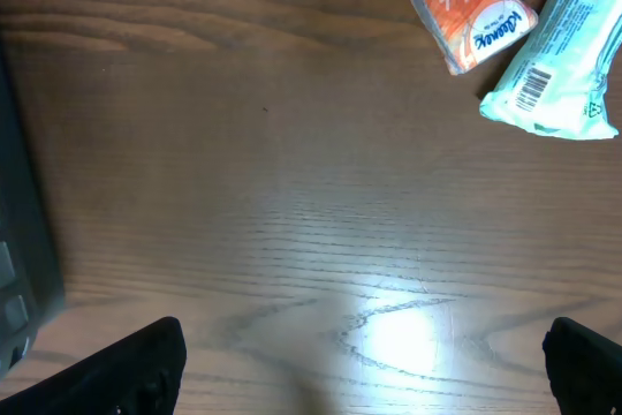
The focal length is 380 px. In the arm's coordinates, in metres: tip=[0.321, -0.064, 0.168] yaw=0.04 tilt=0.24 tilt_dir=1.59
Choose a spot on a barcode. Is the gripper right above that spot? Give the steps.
Barcode: pixel (536, 76)
Spot straight below the gripper: (358, 201)
Offset right in the picture ~ 0.102 m
Offset up in the picture ~ 0.083 m
Picture right, in the arm's axes = (cos(yaw), sin(yaw)) = (cos(0.04), sin(0.04)) = (0.999, 0.040)
Picture up, in the arm's axes = (-sin(yaw), cos(yaw)) = (-0.040, 0.999)
Move = offset right * picture right + offset up * picture up = 0.102 * (0.999, 0.040) + 0.083 * (-0.040, 0.999) = (0.099, 0.087) m
New position = tip + move = (0.321, -0.064) + (0.099, 0.087) = (0.420, 0.023) m
Distance to move = sqrt(0.099**2 + 0.087**2) = 0.132 m
Lined up (within 0.02 m)? 0.132 >= 0.02, so no
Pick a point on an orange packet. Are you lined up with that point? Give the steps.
Orange packet: pixel (475, 27)
Spot straight below the gripper: (358, 201)
Offset right in the picture ~ 0.064 m
Offset up in the picture ~ 0.109 m
Picture right, in the arm's axes = (cos(yaw), sin(yaw)) = (cos(0.04), sin(0.04)) = (0.999, 0.040)
Picture up, in the arm's axes = (-sin(yaw), cos(yaw)) = (-0.040, 0.999)
Move = offset right * picture right + offset up * picture up = 0.064 * (0.999, 0.040) + 0.109 * (-0.040, 0.999) = (0.060, 0.111) m
New position = tip + move = (0.321, -0.064) + (0.060, 0.111) = (0.381, 0.047) m
Distance to move = sqrt(0.060**2 + 0.111**2) = 0.126 m
Lined up (within 0.02 m)? 0.126 >= 0.02, so no
